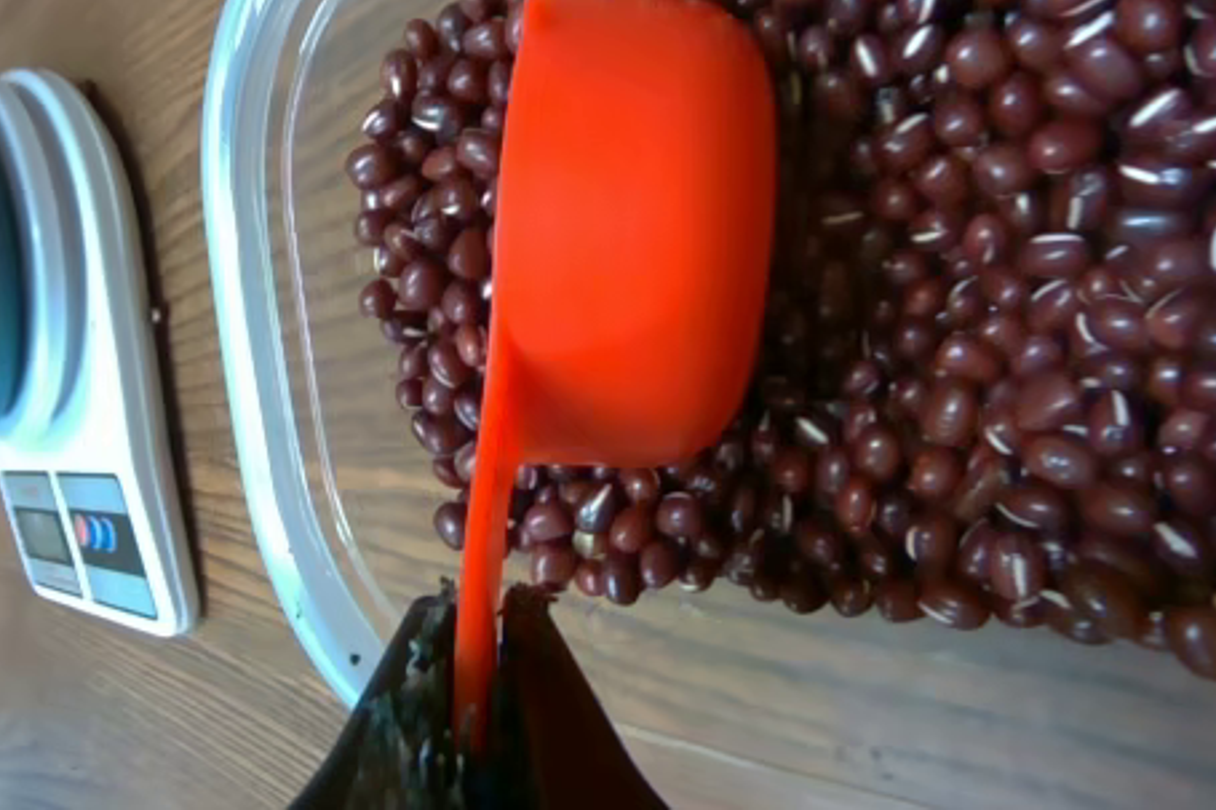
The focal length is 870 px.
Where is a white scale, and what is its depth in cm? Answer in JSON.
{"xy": [84, 431], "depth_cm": 31.8}
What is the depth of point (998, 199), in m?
0.10
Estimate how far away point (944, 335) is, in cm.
10.4
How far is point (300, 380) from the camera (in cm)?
25.7
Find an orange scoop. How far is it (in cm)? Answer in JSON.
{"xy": [634, 185], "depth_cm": 9.1}
